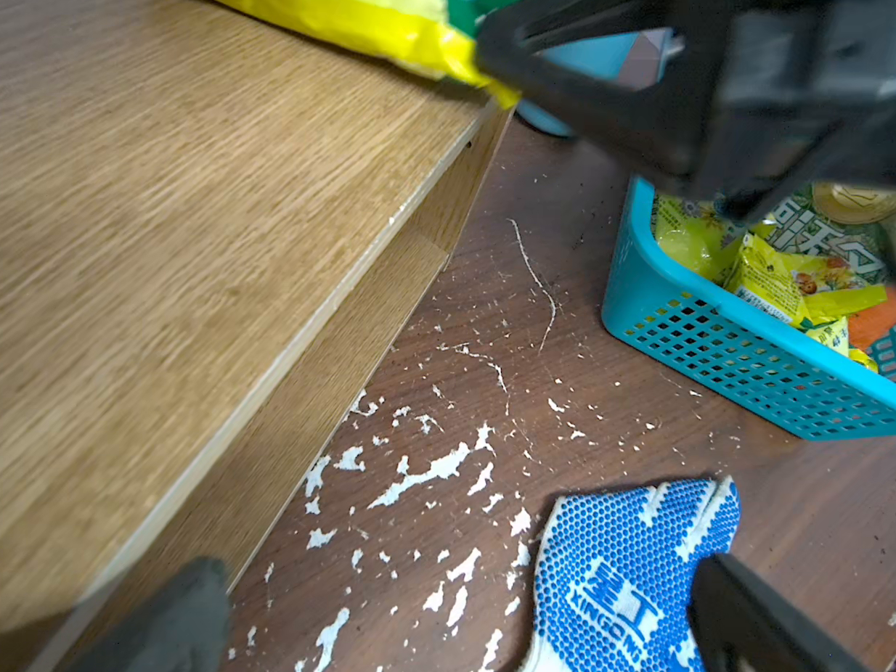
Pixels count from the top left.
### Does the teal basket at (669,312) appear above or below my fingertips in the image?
Above.

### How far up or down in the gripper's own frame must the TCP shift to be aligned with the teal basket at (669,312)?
2.6 inches down.

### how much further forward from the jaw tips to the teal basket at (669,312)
Approx. 9.0 inches.

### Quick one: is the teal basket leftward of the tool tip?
No

